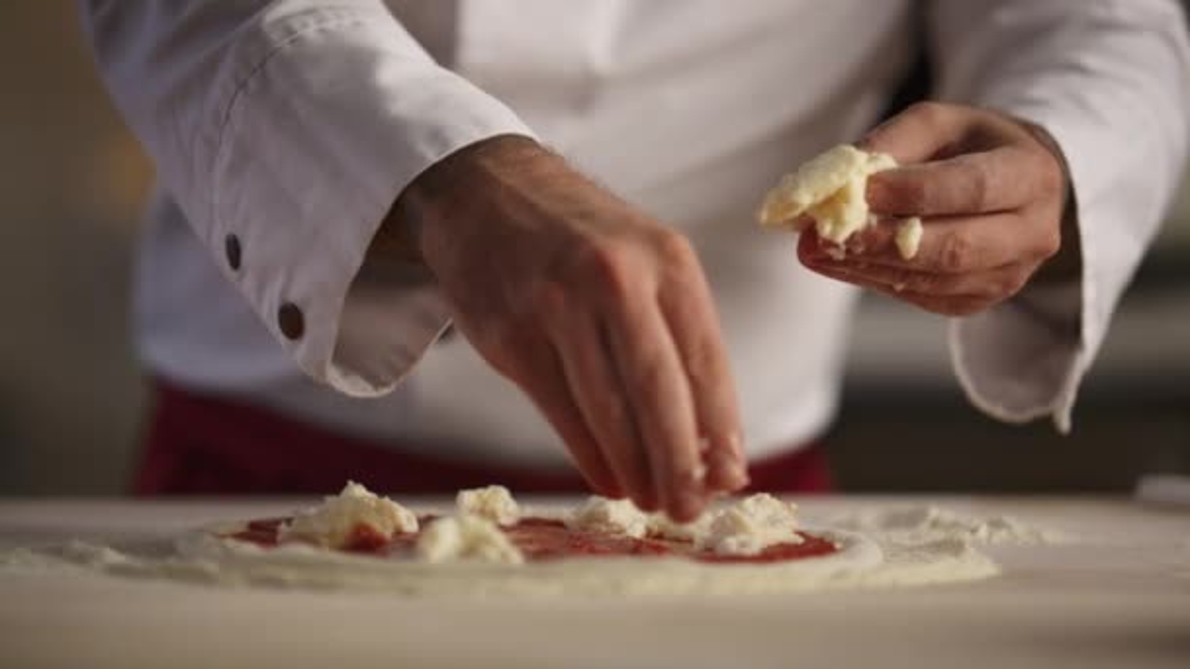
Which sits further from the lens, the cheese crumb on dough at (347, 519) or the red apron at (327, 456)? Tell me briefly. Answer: Looks like the red apron.
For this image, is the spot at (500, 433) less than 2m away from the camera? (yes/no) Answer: Yes.
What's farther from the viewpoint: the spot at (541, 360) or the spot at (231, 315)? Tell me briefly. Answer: The spot at (231, 315), by depth.
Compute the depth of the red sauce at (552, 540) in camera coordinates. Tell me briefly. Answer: Close to 0.856m.
